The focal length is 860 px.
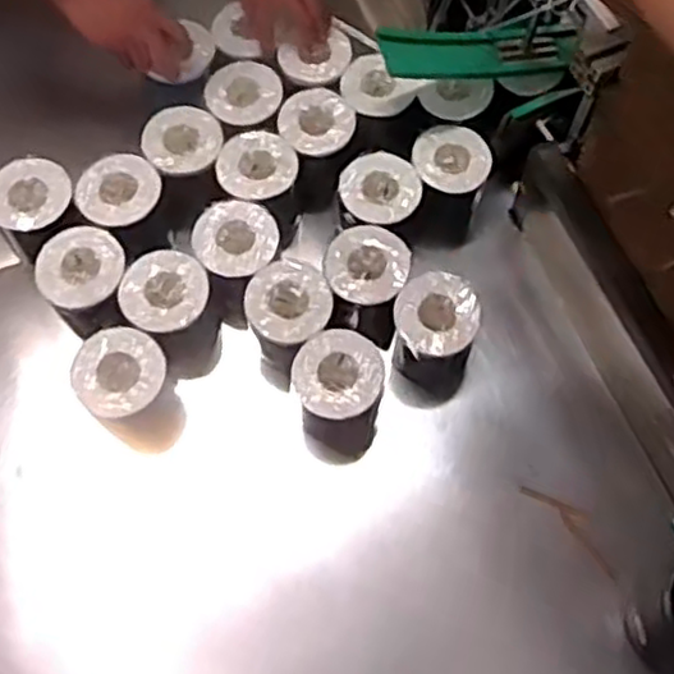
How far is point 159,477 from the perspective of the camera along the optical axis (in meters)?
1.028

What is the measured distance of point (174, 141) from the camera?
0.986 meters

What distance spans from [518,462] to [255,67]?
1.838 feet

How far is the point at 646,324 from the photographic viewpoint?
901 mm

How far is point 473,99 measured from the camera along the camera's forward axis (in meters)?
0.996

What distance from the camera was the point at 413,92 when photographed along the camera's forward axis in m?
1.005

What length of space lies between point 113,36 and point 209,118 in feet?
0.467

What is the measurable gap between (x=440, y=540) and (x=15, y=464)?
0.474 m

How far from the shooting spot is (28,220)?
3.100 feet

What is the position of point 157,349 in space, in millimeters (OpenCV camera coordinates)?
(-183, 9, 901)

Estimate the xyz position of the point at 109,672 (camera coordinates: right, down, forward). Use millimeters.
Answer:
(-228, 332, 940)

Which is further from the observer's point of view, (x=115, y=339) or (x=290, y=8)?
(x=290, y=8)

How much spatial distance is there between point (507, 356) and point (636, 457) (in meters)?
0.185

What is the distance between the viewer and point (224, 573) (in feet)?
3.213

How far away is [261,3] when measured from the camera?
39.69 inches

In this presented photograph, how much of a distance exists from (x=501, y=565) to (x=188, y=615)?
33.3 cm

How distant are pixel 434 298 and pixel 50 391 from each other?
45.6 centimetres

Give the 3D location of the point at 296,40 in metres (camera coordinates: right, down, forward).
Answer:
(-0.050, -0.367, 1.019)

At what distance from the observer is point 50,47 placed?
1.217 metres
